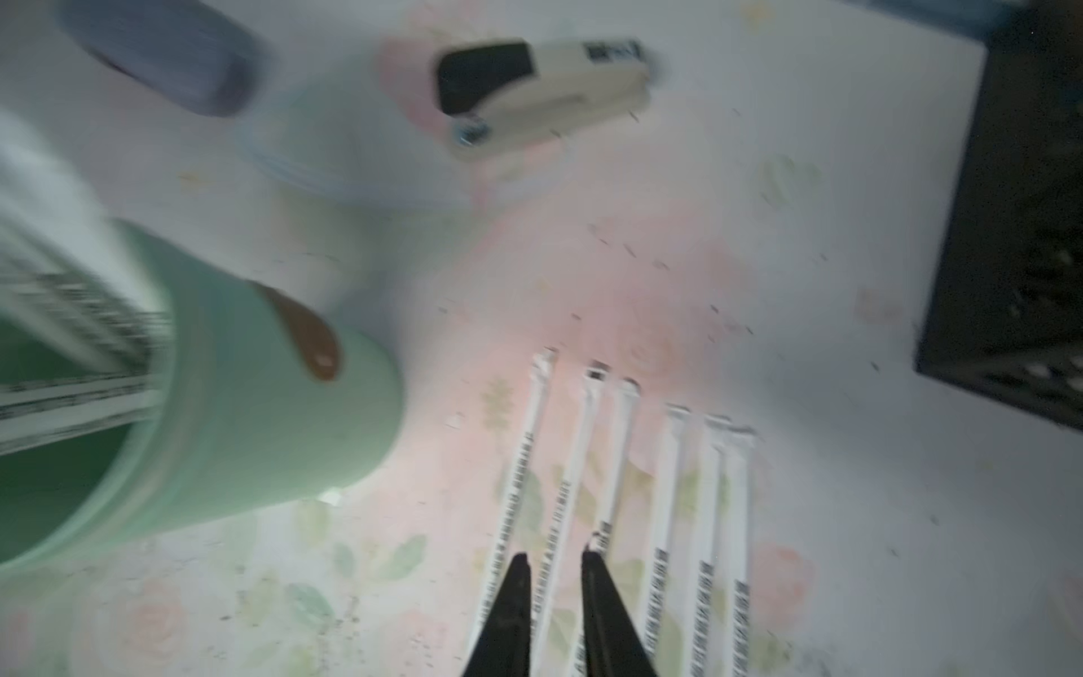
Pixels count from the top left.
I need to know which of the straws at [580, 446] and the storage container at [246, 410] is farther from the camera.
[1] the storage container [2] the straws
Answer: 2
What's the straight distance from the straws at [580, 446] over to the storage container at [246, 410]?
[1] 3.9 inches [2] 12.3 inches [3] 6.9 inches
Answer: 3
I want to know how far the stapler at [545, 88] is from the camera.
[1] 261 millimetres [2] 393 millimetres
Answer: 1
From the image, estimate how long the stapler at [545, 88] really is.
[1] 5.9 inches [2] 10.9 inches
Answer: 1
